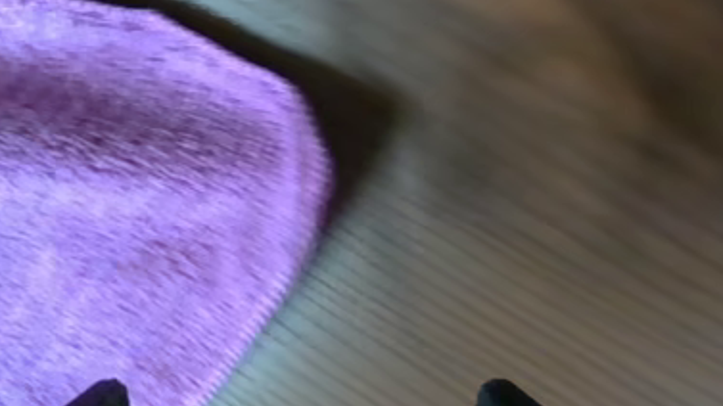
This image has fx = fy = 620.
Question: Give me the depth of the point at (384, 173).
Answer: approx. 14.5 cm

Question: quick q: the point at (252, 280) under 20 cm from the cam?
Answer: yep

Question: Would you say the point at (89, 376) sits under 40 cm away from the camera?
Answer: yep

Question: Is the gap between the camera and the point at (188, 169) smaller than 10 cm?
Answer: nope

